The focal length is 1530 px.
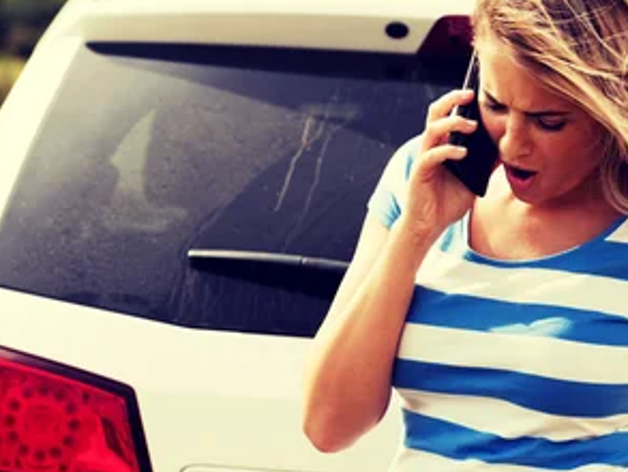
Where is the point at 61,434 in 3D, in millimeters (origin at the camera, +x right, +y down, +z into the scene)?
(-361, 283, 2200)

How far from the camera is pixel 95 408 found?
220cm

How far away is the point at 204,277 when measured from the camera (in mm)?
2347

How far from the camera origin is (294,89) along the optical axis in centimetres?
256

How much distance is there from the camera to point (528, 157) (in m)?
1.71

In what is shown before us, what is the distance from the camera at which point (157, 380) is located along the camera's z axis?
219 centimetres

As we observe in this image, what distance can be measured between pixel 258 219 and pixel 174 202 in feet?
0.44

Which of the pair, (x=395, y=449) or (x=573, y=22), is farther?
(x=395, y=449)

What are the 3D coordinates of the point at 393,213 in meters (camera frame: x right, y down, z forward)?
(0.09, -0.03, 1.83)

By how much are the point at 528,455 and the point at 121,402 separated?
70 cm

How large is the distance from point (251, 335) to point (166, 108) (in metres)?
0.47

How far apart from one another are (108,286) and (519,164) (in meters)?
0.84

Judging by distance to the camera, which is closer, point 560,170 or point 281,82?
point 560,170

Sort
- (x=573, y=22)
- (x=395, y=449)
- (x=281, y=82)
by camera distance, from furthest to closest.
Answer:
1. (x=281, y=82)
2. (x=395, y=449)
3. (x=573, y=22)

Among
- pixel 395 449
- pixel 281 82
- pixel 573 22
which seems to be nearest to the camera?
pixel 573 22

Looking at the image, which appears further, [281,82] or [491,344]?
[281,82]

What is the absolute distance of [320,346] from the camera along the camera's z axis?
1.80 meters

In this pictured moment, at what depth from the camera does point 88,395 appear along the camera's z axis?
2199 mm

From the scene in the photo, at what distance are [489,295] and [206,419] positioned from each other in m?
0.60

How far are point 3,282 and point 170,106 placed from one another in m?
0.42

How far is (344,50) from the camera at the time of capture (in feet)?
8.47

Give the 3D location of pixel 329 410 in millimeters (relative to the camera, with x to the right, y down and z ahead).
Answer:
(18, 207, 1815)

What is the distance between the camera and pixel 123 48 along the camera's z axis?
8.58 ft
